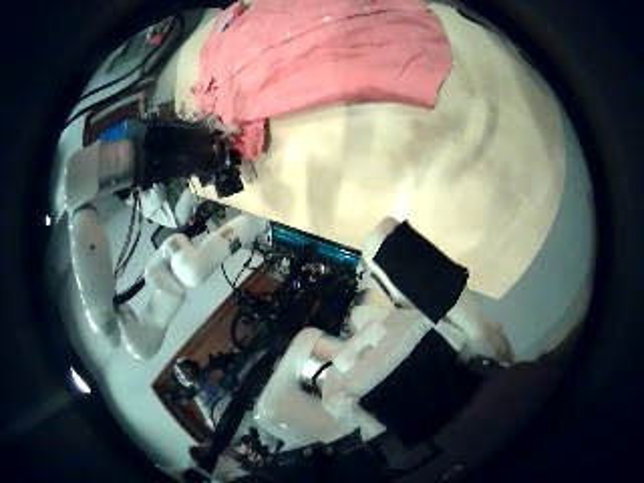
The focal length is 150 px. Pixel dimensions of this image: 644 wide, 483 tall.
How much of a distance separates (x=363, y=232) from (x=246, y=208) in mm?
368

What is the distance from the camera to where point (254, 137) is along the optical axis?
26.5 centimetres

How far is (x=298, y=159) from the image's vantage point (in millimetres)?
293

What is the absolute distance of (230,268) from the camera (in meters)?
1.843

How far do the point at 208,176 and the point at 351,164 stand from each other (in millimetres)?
266

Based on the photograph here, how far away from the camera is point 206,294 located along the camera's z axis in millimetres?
1503

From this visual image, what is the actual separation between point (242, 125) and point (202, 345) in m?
1.929

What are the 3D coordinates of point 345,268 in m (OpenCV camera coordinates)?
(0.090, 0.100, 0.475)

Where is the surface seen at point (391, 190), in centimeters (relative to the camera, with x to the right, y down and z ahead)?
(13.2, -8.4, 24.5)

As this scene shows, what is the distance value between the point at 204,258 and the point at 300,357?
338mm

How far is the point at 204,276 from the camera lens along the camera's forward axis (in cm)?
33.8

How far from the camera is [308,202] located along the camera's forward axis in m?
0.342

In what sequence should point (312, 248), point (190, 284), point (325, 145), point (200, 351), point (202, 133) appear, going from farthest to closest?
point (200, 351) > point (312, 248) > point (190, 284) > point (325, 145) > point (202, 133)

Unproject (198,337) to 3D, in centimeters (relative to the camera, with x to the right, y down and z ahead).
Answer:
(-127.2, 107.0, 115.4)

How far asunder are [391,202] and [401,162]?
0.074 m

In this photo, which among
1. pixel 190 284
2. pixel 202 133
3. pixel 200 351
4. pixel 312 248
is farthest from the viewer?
pixel 200 351

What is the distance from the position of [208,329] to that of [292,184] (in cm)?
183.6

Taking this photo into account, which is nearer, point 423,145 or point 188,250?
point 423,145

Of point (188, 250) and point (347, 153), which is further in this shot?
point (188, 250)

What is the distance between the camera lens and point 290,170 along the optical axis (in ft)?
1.033

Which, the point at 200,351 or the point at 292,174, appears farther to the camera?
the point at 200,351

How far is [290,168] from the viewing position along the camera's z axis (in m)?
0.312

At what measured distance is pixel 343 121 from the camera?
0.706ft
